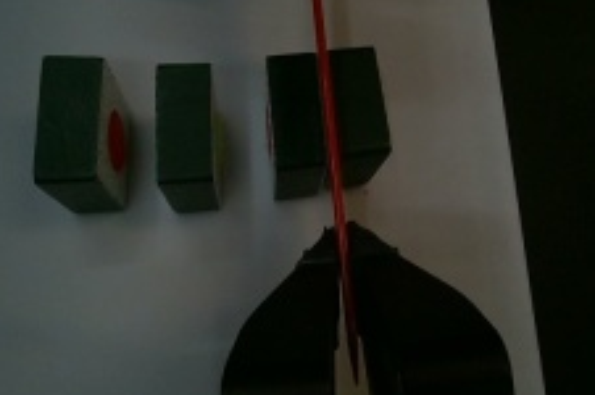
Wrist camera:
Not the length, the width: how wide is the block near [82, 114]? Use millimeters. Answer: Roughly 32 mm.
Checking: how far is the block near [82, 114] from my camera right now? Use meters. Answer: About 0.139 m.
